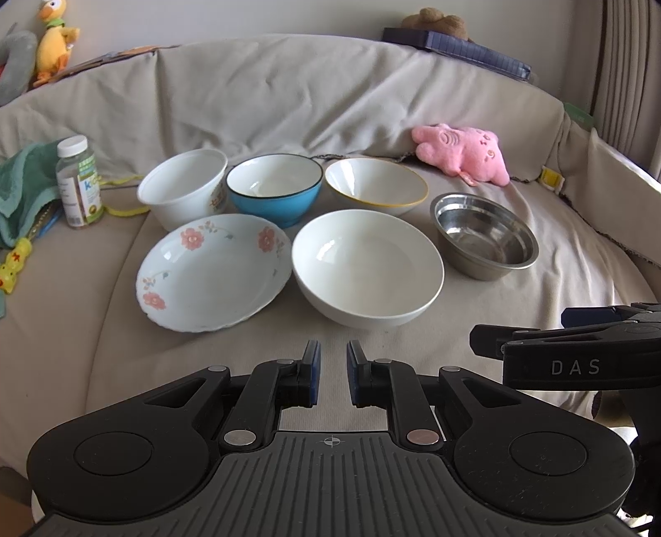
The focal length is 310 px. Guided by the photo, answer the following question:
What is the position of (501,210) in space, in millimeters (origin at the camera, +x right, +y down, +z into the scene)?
(271, -93, 435)

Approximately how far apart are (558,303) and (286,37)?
0.69 meters

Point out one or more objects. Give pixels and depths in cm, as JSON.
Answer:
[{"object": "flowered plate", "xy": [211, 274], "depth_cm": 36.9}]

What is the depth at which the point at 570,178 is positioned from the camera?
2.200 ft

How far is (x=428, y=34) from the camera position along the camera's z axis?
0.51 m

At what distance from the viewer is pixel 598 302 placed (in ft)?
1.25

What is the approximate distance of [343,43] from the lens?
0.53 m

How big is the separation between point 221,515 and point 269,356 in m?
0.27

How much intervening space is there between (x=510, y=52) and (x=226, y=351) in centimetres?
120.8

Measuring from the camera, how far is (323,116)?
610 mm

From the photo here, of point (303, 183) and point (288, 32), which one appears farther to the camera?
point (288, 32)

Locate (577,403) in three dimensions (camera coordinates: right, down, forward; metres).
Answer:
(0.307, 0.167, 0.265)

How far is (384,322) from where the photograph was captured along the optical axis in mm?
271

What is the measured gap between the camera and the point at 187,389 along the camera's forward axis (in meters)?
0.08

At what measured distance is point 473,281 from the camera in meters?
0.39

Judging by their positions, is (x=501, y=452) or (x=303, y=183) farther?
(x=303, y=183)

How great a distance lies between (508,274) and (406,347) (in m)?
0.22

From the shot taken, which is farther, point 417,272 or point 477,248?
point 477,248
